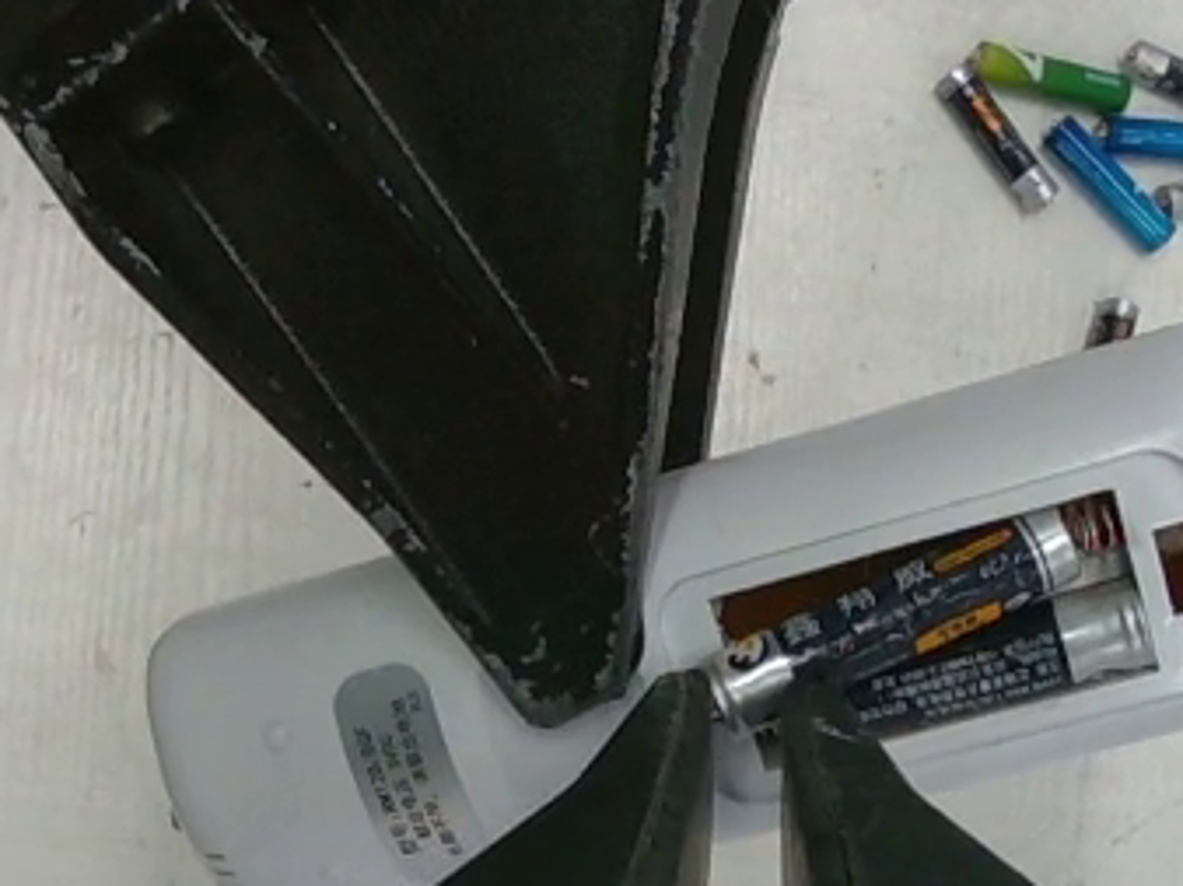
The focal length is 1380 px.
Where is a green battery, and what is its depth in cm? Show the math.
Pixel: (1013, 68)
Endpoints: (973, 59), (1130, 96)
Apparent size = √((1130 − 973)² + (96 − 59)²) = 161 px
Physical size ≈ 4.4 cm
Distance from the camera = focal length × physical size / apparent size = 1380 × 4.4 / 161 = 37.7 cm
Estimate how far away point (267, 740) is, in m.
0.16
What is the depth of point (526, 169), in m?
0.13
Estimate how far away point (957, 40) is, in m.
0.37
